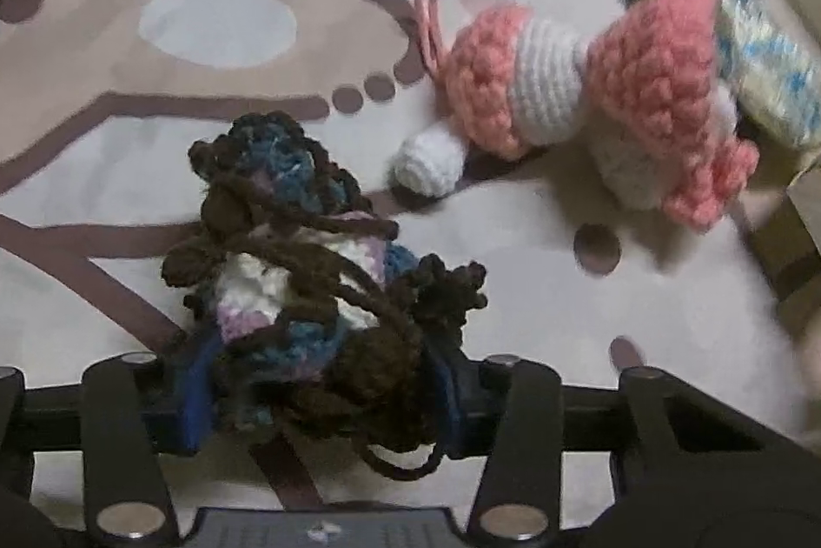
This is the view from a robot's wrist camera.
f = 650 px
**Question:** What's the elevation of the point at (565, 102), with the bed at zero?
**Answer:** About 3.6 centimeters.

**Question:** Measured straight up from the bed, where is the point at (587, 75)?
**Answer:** About 4.6 centimeters.

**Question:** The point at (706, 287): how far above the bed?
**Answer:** About 0.0 centimeters.

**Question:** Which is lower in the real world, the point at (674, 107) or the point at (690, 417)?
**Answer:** The point at (674, 107).

